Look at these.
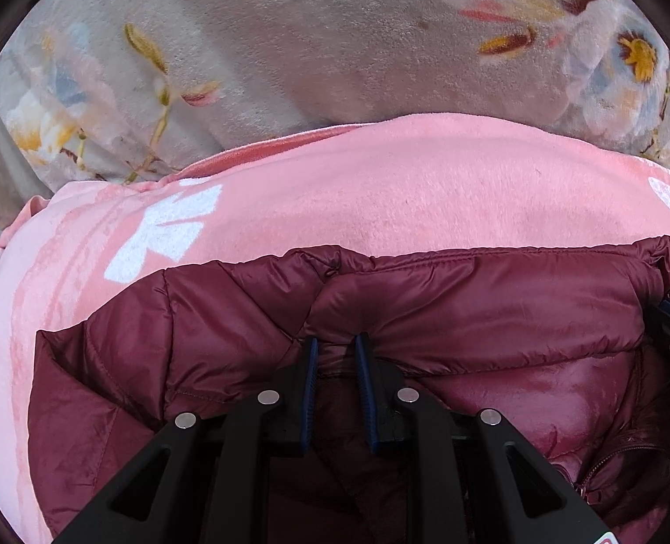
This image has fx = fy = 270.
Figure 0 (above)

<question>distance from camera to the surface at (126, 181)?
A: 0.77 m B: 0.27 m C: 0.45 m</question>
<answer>B</answer>
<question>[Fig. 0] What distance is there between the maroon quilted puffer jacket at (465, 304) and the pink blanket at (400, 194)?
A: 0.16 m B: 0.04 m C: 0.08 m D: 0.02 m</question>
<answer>C</answer>
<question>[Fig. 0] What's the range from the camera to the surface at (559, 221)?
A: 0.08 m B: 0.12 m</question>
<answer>B</answer>
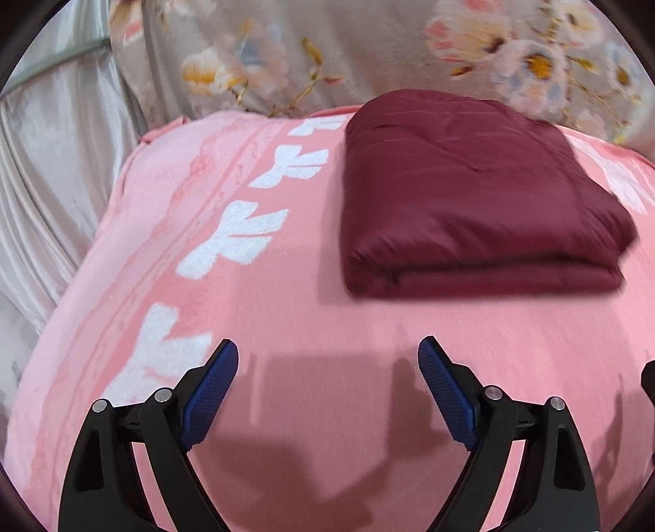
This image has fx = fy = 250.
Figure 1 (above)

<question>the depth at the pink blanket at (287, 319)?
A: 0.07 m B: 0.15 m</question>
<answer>B</answer>
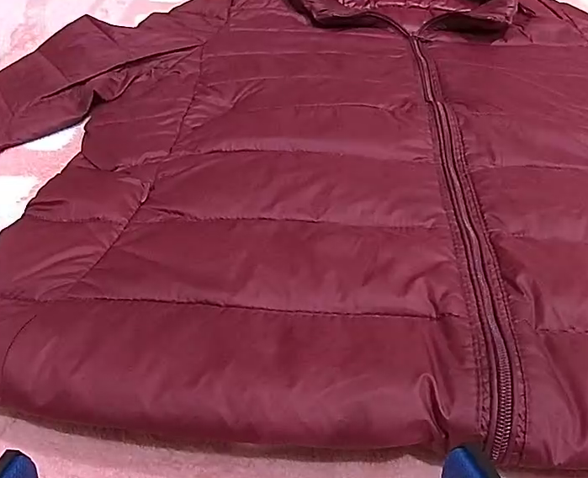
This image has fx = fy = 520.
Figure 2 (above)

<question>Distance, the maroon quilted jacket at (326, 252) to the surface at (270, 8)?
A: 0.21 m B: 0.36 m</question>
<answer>B</answer>
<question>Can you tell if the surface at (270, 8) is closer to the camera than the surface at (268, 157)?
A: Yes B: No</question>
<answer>B</answer>
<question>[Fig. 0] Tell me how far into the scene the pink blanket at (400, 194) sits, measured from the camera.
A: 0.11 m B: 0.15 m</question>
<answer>B</answer>
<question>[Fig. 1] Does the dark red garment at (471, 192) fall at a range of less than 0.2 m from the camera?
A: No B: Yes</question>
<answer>B</answer>
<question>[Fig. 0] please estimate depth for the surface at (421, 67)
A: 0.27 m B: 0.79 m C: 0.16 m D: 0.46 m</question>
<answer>C</answer>
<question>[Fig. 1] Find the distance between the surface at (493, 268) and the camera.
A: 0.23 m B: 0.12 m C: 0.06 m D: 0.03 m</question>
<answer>B</answer>
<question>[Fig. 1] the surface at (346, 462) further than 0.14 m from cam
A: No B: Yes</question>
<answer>A</answer>
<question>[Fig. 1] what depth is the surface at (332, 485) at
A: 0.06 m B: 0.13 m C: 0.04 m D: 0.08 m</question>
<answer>D</answer>
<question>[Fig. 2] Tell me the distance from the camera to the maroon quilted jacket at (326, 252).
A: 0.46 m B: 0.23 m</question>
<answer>B</answer>
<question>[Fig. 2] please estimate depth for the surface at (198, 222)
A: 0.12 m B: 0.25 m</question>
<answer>B</answer>
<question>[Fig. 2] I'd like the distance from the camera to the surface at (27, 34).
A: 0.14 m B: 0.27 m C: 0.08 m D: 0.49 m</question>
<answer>D</answer>
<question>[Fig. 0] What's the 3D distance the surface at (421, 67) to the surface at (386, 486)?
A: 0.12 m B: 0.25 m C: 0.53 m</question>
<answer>B</answer>
